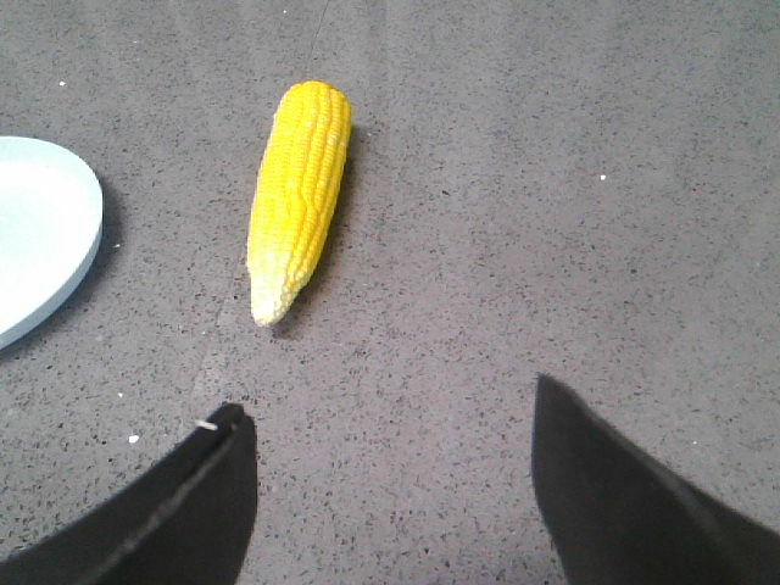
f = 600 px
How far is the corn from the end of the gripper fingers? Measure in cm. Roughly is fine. 25 centimetres
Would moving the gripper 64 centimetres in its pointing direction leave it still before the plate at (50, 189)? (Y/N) N
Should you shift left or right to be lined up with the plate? left
